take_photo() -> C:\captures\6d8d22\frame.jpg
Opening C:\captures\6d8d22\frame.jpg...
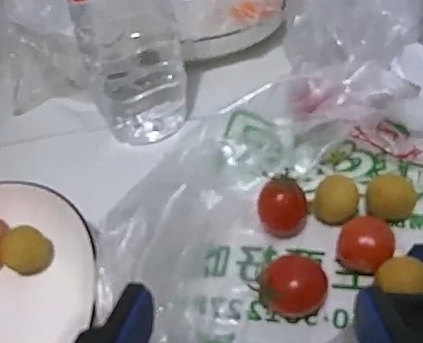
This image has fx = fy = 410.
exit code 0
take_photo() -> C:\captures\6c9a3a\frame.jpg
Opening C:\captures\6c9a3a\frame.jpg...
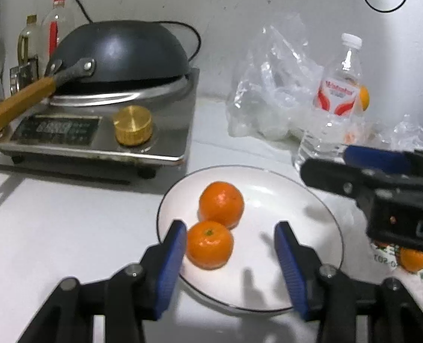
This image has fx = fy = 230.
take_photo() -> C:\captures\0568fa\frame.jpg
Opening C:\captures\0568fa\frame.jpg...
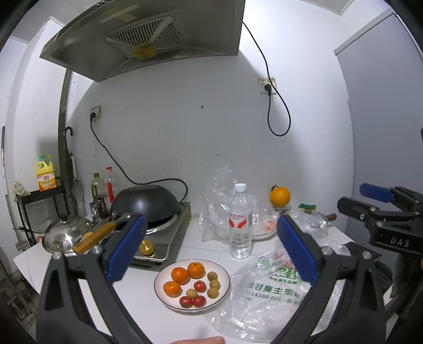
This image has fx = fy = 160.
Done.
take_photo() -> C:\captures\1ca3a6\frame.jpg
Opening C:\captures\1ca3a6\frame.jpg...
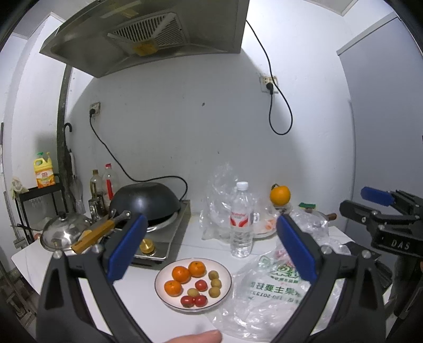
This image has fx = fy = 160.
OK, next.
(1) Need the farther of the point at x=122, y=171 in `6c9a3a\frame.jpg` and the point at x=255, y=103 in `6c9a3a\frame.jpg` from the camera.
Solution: the point at x=255, y=103 in `6c9a3a\frame.jpg`
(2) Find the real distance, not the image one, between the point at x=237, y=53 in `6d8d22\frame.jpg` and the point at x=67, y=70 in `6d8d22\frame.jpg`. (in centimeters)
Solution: around 16.2 cm
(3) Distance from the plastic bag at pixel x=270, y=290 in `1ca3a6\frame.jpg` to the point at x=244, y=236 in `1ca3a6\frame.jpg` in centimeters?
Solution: around 17.3 cm
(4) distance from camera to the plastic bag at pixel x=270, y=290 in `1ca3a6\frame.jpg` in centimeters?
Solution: around 28.1 cm
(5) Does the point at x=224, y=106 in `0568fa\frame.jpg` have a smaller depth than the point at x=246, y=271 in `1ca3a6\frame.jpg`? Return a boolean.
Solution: false
